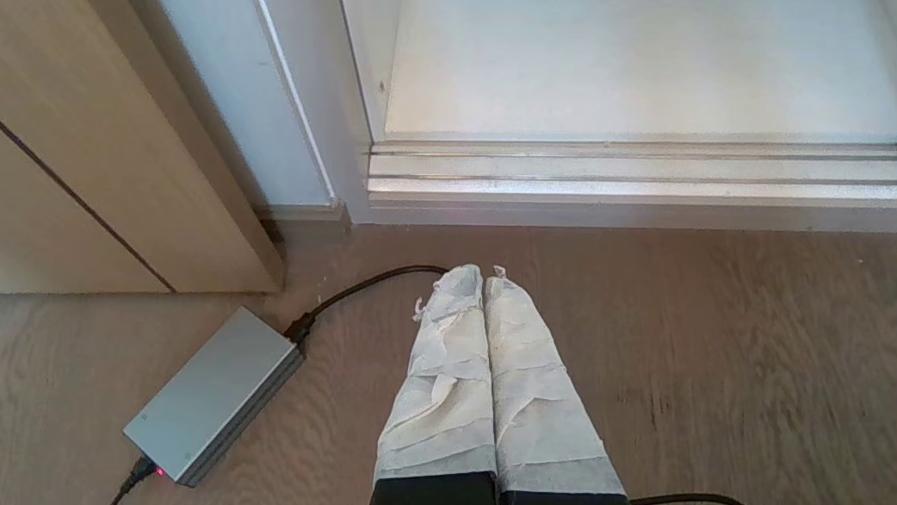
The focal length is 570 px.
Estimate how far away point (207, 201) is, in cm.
58.9
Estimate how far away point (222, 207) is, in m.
0.599
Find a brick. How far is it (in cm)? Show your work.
Position in the image: (213, 393)
Endpoints: (154, 463), (272, 328)
Apparent size = √((272 - 154)² + (463 - 328)²) = 179 px
Physical size ≈ 21.4 cm
Distance from the camera = focal length × physical size / apparent size = 570 × 21.4 / 179 = 68.1 cm
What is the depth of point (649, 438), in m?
0.709
